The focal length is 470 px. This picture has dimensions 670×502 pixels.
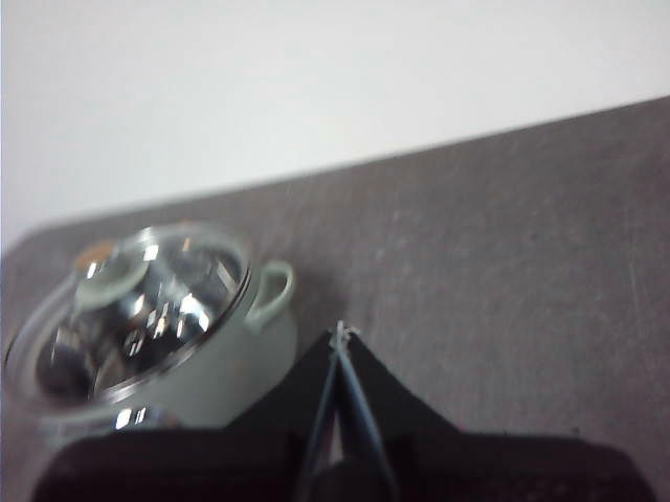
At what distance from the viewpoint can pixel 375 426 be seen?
0.267 ft

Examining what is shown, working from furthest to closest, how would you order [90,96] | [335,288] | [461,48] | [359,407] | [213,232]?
[90,96] > [461,48] > [335,288] > [213,232] > [359,407]

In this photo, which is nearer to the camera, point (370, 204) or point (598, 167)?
point (598, 167)

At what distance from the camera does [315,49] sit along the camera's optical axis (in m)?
0.713

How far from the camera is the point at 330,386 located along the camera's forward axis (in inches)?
4.04

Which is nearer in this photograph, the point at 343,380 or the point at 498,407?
the point at 343,380

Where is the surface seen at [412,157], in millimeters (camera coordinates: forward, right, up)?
(777, 114, 152)

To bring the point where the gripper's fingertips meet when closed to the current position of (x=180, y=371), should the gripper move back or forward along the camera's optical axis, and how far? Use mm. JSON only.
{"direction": "forward", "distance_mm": 228}

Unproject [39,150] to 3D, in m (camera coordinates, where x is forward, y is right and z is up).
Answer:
(0.904, -0.580, 0.190)

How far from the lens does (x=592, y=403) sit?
0.375 meters

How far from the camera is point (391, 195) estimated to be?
2.314 feet

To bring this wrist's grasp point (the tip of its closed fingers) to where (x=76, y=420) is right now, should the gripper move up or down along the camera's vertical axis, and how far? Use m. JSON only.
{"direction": "down", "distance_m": 0.104}

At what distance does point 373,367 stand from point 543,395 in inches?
13.44

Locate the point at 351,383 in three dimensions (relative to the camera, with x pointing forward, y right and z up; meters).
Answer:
(0.099, 0.002, -0.028)

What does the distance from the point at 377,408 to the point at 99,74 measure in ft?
2.872

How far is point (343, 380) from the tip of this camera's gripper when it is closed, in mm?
27

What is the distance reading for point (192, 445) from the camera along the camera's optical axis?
55mm

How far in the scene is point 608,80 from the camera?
0.679 m

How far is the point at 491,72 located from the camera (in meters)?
0.696

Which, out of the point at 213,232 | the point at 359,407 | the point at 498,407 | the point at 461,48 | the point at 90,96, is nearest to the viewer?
the point at 359,407

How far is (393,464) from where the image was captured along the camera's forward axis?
2.72 inches

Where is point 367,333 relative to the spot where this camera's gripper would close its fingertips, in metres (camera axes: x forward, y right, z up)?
(0.372, 0.026, -0.064)

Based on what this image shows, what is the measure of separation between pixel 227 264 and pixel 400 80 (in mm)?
416

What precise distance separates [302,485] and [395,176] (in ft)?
2.282

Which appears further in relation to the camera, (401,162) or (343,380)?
(401,162)

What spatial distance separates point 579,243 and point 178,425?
434mm

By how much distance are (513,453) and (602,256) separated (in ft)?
1.636
